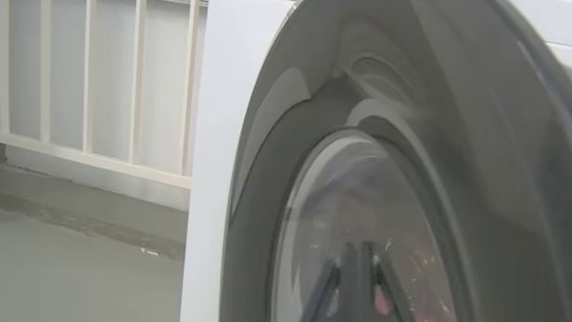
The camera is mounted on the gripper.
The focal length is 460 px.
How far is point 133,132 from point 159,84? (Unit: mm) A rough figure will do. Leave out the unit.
134
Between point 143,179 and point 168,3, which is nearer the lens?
point 168,3
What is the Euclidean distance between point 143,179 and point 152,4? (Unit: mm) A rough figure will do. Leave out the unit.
467
